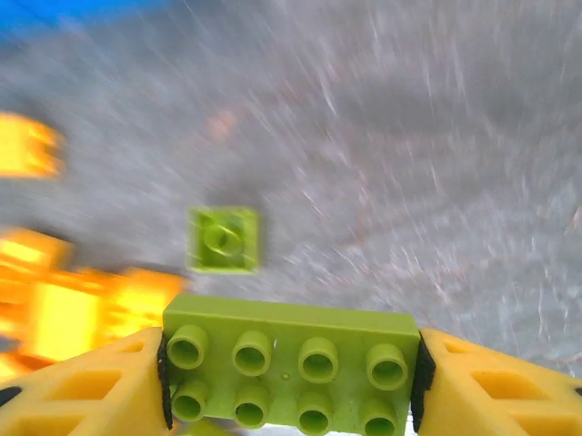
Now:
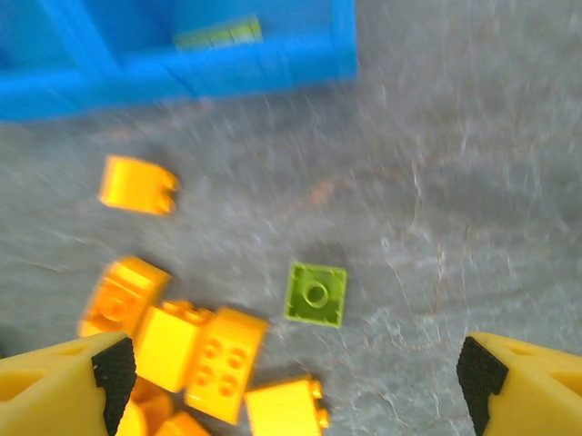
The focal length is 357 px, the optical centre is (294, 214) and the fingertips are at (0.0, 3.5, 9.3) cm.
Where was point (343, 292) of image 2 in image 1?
[254, 234]
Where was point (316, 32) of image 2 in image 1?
out of view
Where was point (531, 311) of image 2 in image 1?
[459, 224]
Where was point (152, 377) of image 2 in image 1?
[54, 355]
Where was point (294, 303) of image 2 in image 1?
[202, 255]
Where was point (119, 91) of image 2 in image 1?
out of view
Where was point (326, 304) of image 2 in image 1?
[236, 251]
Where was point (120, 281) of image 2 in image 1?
[5, 258]
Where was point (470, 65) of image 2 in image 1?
out of view
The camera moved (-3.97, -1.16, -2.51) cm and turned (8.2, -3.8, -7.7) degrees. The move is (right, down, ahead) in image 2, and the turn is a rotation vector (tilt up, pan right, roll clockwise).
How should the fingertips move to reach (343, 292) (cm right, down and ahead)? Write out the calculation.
Match in image 1: (254, 234)
Lens distortion: small
Without the rotation = (254, 234) rotated by (-8.2, 3.8, 7.7) degrees = (272, 282)
Parallax in x = 272 − 343 = -71 px
Pixels from centre = 272 − 294 = -22 px
Depth = (focal length × move right − pixels from centre × move ahead) / parallax = (357 × (-3.97) − (-22) × (-2.51)) / (-71) = (-1417.29 − 55.22) / (-71) = -1472.51 / (-71) = 20.7 cm
Right of the camera = (x − centre x) × depth / focal length = (343 − 294) × 20.7 / 357 = 2.8 cm
Down from the camera = (y − centre y) × depth / focal length = (292 − 214) × 20.7 / 357 = 4.5 cm
Offset = (right, down, depth) − fingertips = (2.8, 4.5, 20.7) − (0.0, 3.5, 9.3) = (2.8, 1.0, 11.4) cm
If I closed now, would that point be between the fingertips? no
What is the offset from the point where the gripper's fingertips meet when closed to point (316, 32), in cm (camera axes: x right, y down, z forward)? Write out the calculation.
Match in image 1: out of view, so can't triangulate
Depth by eye ≈ 19.5 cm
Right of the camera ≈ 1.2 cm
Down from the camera ≈ -10.1 cm
Offset = (right, down, depth) − fingertips = (1.2, -10.1, 19.5) − (0.0, 3.5, 9.3) = (1.2, -13.6, 10.2) cm
If I closed now, would that point be between the fingertips? no
